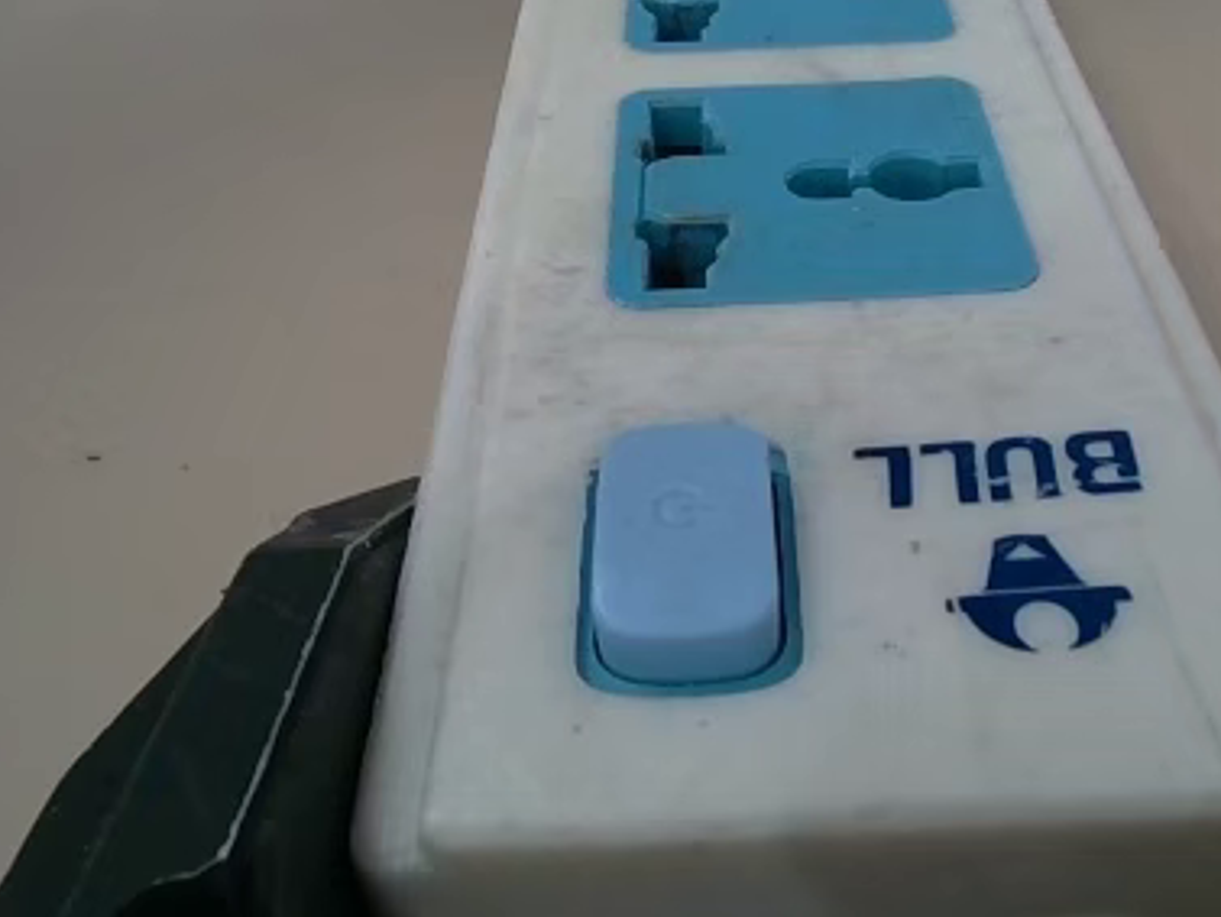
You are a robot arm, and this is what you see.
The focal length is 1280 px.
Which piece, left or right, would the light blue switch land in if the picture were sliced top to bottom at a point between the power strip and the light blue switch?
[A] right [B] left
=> B
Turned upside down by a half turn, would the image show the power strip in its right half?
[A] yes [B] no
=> B
